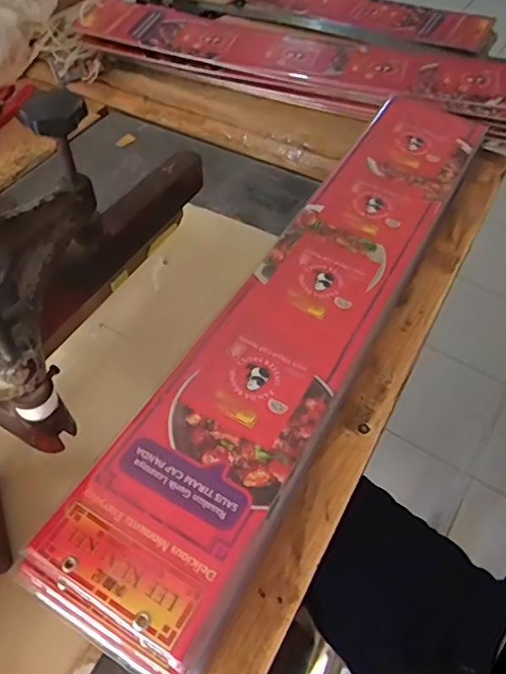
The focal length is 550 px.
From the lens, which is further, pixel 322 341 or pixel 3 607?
pixel 322 341

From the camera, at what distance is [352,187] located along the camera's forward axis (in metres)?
0.52

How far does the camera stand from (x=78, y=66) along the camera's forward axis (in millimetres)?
695

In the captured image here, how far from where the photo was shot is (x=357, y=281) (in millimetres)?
449

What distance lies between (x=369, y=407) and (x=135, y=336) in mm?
192

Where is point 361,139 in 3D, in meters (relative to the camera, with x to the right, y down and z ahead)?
(0.110, -0.201, 0.561)

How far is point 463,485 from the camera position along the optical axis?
1.41 metres

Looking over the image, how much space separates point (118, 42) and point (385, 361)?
0.51 m

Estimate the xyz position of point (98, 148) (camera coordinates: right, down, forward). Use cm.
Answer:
(-17.1, -20.9, 60.4)

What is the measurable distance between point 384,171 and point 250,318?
22.9 cm

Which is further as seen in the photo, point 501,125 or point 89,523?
point 501,125

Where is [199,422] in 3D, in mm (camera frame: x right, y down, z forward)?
(-35, 56, 364)

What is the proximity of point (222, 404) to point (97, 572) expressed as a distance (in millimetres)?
127

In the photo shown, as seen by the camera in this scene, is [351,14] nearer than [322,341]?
No

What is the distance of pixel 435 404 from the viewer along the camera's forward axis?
1.53 meters

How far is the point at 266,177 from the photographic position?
579 millimetres

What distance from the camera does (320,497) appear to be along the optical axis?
1.230ft

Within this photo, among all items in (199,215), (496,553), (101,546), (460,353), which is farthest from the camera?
(460,353)

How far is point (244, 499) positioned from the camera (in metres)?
0.33

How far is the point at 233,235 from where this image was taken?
52.2 cm

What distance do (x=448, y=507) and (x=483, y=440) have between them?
227 mm

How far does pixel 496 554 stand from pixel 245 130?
4.138 ft

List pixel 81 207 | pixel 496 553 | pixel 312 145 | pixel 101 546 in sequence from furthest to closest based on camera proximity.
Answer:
1. pixel 496 553
2. pixel 312 145
3. pixel 81 207
4. pixel 101 546
